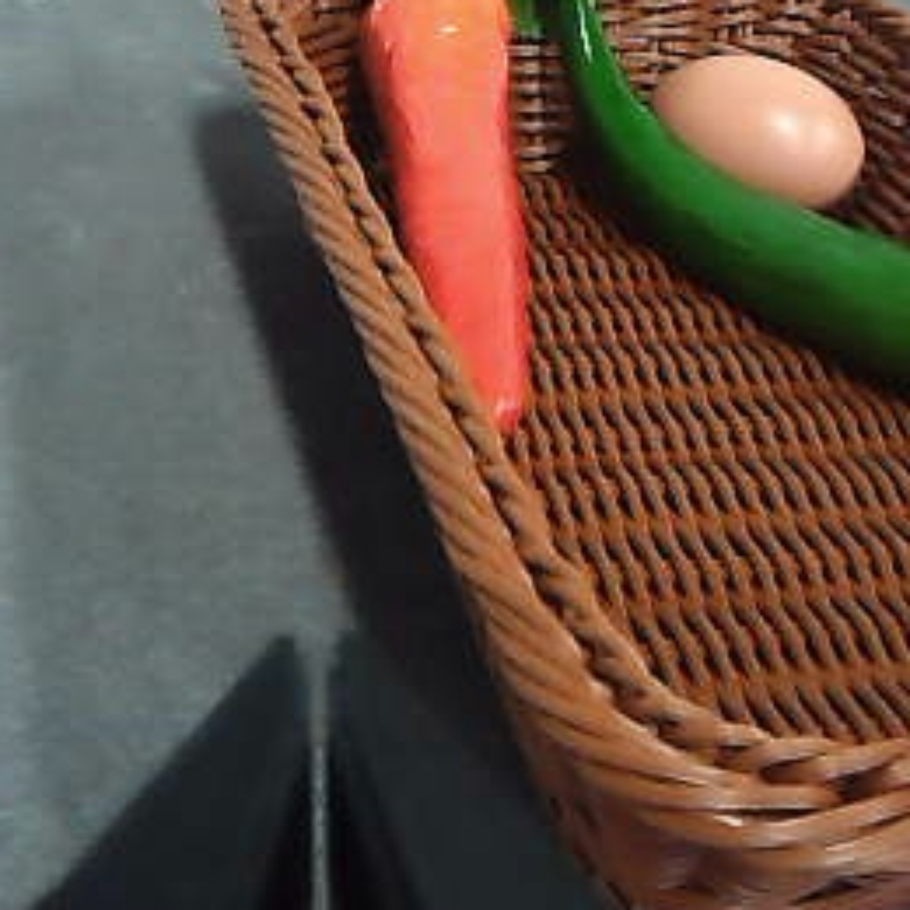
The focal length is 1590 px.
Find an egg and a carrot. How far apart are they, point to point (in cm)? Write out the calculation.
Egg: pixel (757, 117), depth ≈ 41.8 cm
Carrot: pixel (439, 29), depth ≈ 39.3 cm
Difference in the image plane ≈ 8.8 cm
Depth difference = 41.8 - 39.3 = 2.5 cm
Total distance = √(difference in the image plane² + depth difference²) = √(8.8² + 2.5²) = 9.1 cm
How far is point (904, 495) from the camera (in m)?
0.343
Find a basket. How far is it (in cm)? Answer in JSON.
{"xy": [841, 645], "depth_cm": 30.1}
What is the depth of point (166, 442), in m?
0.342
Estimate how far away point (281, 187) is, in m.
0.446
